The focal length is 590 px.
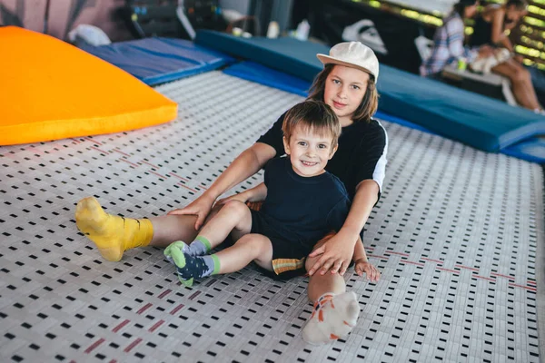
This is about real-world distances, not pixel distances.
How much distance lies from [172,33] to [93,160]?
3.15m

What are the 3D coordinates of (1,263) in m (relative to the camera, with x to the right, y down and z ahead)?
(-0.76, 0.23, 1.65)

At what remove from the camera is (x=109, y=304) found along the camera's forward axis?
1574 mm

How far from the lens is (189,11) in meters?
5.62

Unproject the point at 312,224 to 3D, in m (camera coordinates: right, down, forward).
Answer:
(0.12, 0.14, 1.87)

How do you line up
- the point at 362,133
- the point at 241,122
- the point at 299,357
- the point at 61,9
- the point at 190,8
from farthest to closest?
the point at 190,8
the point at 61,9
the point at 241,122
the point at 362,133
the point at 299,357

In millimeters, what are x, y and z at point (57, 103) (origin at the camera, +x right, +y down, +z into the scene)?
(-944, -345, 2600)

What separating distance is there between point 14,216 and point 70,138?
0.77 metres

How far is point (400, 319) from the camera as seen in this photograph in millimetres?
1798

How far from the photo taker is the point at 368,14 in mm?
7176

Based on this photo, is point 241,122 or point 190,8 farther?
point 190,8

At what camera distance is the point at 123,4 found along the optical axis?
4820mm

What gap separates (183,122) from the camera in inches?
125

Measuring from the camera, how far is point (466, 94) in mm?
4504

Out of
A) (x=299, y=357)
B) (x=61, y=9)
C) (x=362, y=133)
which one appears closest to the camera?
(x=299, y=357)

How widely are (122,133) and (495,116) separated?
251 centimetres

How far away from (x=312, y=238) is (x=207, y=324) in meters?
0.46

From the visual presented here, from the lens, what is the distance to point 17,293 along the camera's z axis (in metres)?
1.54

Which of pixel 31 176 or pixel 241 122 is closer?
pixel 31 176

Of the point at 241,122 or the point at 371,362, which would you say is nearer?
the point at 371,362

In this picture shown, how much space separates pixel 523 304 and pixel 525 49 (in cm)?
631

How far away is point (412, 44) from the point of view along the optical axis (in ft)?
23.2

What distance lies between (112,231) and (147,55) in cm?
262
